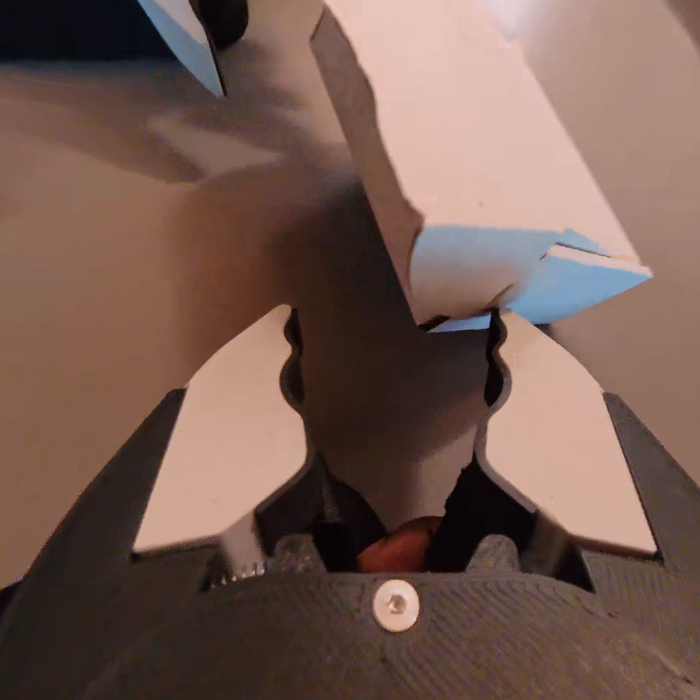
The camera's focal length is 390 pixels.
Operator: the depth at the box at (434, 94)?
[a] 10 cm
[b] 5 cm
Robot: a
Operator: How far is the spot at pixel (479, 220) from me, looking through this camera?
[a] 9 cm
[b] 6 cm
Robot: a
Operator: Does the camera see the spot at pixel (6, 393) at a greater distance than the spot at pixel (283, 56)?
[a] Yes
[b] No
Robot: b
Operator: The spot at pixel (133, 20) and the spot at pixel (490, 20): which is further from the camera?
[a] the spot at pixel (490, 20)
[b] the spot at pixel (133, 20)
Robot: a
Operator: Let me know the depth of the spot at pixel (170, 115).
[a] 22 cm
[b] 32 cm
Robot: a
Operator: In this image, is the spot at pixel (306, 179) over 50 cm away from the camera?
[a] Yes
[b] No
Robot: b
